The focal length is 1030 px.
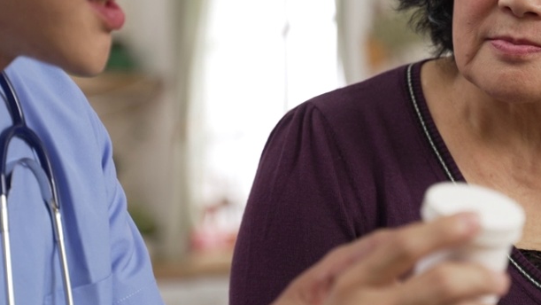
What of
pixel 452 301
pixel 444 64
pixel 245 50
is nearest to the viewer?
pixel 452 301

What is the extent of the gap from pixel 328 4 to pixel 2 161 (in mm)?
4947

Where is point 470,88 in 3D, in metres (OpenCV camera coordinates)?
(0.31, -0.10, 1.57)

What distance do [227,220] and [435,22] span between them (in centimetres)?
520

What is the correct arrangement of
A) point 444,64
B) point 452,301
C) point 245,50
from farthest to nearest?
point 245,50, point 444,64, point 452,301

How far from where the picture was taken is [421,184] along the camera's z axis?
4.88ft

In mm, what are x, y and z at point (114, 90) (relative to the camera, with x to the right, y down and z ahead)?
(-1071, -427, 7217)

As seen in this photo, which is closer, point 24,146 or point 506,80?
point 24,146

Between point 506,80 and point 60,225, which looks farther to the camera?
point 506,80

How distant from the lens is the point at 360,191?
147 cm

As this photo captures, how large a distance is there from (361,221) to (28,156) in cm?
51

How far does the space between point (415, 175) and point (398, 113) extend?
4.5 inches

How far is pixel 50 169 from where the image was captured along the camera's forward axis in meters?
1.15

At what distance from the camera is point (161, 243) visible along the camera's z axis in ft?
23.5

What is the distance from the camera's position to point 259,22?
651 cm

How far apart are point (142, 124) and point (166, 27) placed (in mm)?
728

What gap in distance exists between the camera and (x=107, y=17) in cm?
98

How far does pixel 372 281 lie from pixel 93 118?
671 mm

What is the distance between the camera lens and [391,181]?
1.48 metres

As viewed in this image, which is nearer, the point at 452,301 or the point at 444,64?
the point at 452,301

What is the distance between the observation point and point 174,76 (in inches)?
279

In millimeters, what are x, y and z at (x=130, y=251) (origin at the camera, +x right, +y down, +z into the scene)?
(-171, 121, 1291)

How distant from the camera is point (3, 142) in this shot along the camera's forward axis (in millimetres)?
1098
